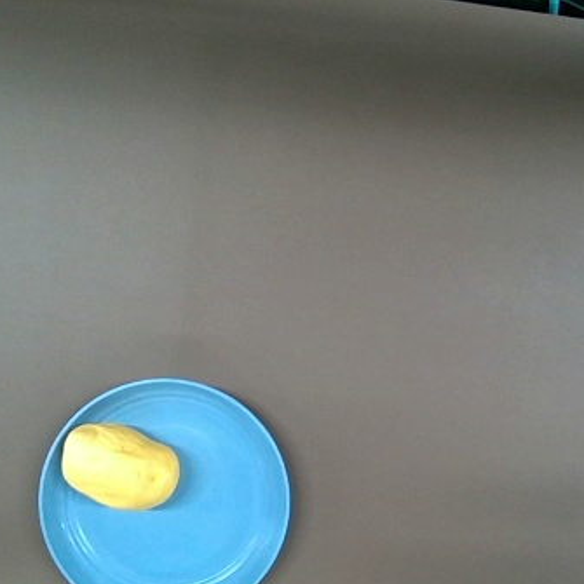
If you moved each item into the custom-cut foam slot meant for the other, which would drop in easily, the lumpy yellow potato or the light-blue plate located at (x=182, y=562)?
the lumpy yellow potato
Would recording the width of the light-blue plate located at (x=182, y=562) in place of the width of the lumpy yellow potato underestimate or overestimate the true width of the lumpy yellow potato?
overestimate
